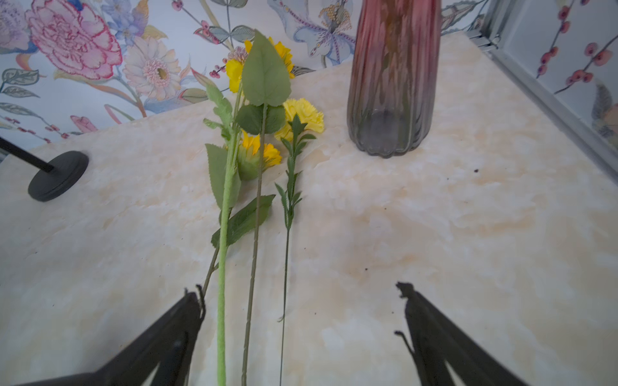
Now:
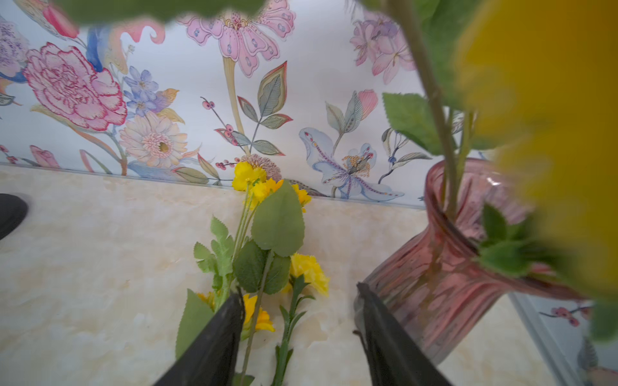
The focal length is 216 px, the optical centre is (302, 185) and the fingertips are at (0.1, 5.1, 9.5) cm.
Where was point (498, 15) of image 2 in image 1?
out of view
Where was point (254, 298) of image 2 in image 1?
[257, 137]
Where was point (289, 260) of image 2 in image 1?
[283, 108]
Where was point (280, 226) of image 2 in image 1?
[266, 81]
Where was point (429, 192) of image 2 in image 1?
out of view
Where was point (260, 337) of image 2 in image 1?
[275, 171]
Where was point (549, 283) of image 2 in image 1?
out of view
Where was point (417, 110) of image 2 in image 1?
out of view
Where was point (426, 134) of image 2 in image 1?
out of view
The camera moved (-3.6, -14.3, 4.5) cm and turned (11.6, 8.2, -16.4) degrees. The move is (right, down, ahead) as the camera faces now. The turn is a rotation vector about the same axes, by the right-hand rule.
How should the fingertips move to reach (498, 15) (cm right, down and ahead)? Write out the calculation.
Same point in image 1: out of view, so can't triangulate
Estimated depth ~ 6.0 cm
Right of the camera ~ 5.5 cm
Down from the camera ~ -4.4 cm
From the fingertips = (right, down, depth) - fingertips = (5.5, -4.4, 6.0) - (0.1, 5.1, 9.5) = (5.4, -9.5, -3.5) cm
Between the fingers? no
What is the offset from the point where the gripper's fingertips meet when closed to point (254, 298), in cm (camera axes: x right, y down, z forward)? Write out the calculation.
Same point in image 1: (257, 137)
Lens distortion: small, but non-square pixels can throw off triangulation
Estimated depth ~ 24.5 cm
Right of the camera ~ -5.4 cm
Down from the camera ~ 11.9 cm
From the fingertips = (right, down, depth) - fingertips = (-5.4, 11.9, 24.5) - (0.1, 5.1, 9.5) = (-5.5, 6.8, 15.0) cm
Between the fingers? no
